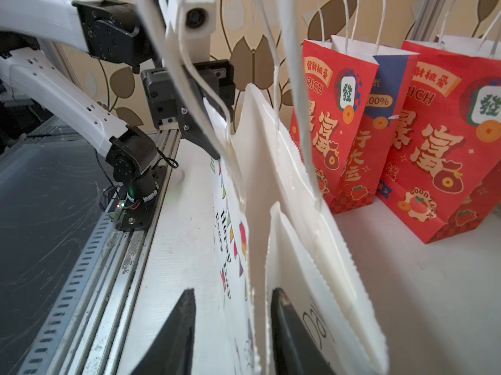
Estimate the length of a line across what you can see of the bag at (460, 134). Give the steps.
Real span ~ 26.0 cm
Edges: (442, 238), (474, 56)
Apparent span = sqrt((474 - 442)**2 + (238 - 56)**2) = 185 px
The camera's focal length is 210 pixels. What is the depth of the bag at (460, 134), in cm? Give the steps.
Depth = focal length * real span / apparent span = 210 * 26.0 / 185 = 29.5 cm
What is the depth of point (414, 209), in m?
0.38
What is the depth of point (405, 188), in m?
0.40
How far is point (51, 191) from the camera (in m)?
0.55
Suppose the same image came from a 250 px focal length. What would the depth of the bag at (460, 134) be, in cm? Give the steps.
Depth = focal length * real span / apparent span = 250 * 26.0 / 185 = 35.1 cm
